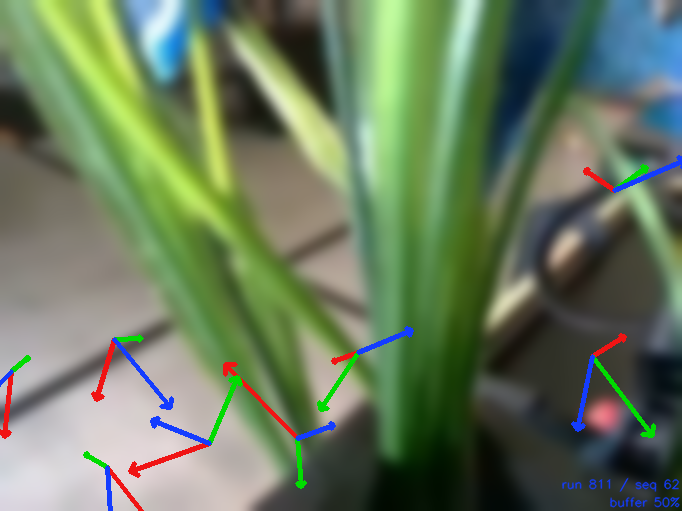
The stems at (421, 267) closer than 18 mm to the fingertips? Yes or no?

no

